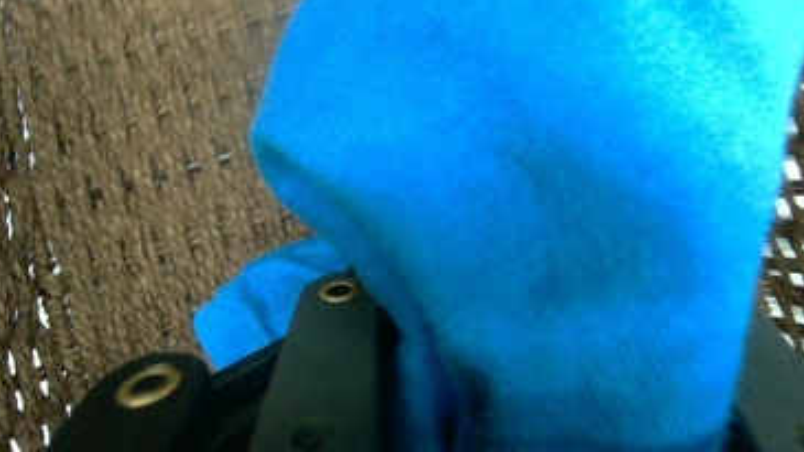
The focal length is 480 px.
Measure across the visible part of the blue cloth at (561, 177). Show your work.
Physical span ≈ 7.4 cm
Edges: (257, 108), (769, 225)
Apparent span = √((769 − 257)² + (225 − 108)²) = 525 px
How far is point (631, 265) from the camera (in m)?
0.059
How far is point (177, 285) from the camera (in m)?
0.179
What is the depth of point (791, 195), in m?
0.162
